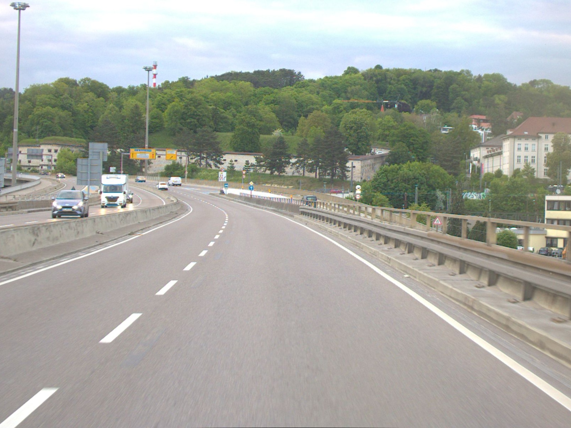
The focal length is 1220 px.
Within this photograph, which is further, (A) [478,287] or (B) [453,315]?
(A) [478,287]

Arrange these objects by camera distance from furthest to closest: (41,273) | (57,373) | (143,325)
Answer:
(41,273) → (143,325) → (57,373)

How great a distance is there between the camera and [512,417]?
8377 millimetres

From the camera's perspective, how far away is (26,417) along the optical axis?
27.2 feet

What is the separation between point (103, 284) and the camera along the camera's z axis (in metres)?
20.3

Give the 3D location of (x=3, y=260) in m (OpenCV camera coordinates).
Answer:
(-5.71, 0.93, 24.76)

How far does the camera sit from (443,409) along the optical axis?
8.69 metres

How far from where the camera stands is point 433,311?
52.5ft

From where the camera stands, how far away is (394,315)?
1534 cm

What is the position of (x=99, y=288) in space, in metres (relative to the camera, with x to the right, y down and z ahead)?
(-2.97, 1.18, 19.55)

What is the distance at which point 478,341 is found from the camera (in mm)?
12624

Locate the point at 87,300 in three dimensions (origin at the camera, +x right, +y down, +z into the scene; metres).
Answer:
(-2.84, 1.23, 17.52)

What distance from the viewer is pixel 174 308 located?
1616 cm

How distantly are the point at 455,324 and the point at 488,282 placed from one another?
4.30 meters

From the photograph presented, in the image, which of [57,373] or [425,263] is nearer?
[57,373]

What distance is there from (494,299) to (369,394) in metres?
6.74

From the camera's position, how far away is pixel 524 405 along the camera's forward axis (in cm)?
877

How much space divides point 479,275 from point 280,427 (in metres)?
12.5

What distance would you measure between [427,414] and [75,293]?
10.8 m

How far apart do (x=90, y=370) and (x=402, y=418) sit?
332 centimetres

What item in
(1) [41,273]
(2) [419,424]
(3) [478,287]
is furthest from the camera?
(1) [41,273]

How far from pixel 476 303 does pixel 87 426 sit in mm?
9082

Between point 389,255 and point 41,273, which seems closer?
point 41,273
